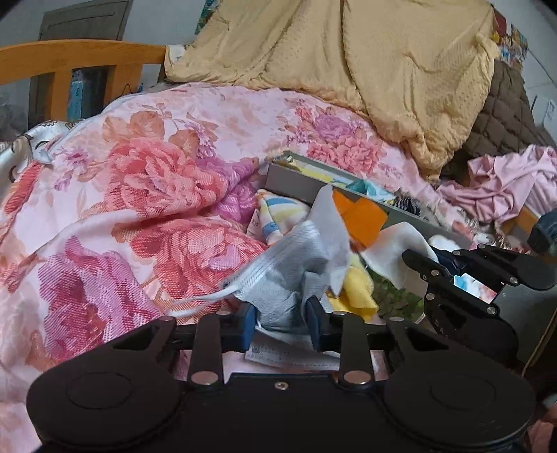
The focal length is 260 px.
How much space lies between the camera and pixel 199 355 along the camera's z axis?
0.071 meters

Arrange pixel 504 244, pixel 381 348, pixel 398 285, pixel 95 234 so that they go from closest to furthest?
pixel 381 348 < pixel 95 234 < pixel 398 285 < pixel 504 244

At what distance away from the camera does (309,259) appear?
15.0 centimetres

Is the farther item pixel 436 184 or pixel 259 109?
pixel 436 184

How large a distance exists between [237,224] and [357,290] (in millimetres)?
165

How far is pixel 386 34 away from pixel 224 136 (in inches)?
39.49

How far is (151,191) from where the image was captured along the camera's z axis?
0.209m

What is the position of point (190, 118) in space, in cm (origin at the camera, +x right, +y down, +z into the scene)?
(-14.0, -18.7, 35.4)

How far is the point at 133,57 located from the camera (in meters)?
0.421

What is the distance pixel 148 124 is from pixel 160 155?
0.178ft

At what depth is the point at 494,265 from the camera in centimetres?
15.9

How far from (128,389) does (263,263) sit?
0.343ft

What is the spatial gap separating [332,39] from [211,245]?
3.322 ft

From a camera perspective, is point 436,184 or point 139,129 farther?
point 436,184

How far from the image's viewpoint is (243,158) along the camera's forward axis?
41.6 cm

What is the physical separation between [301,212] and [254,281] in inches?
5.64

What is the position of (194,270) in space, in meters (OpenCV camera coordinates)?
(-0.069, 0.024, 0.197)

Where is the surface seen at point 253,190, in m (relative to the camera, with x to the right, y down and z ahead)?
(-0.042, -0.073, 0.380)

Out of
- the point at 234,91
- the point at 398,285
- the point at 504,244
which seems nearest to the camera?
the point at 398,285

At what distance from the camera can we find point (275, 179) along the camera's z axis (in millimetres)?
351

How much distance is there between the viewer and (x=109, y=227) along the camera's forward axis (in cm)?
16.1

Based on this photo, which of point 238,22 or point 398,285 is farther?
point 238,22

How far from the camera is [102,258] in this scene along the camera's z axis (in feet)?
0.451
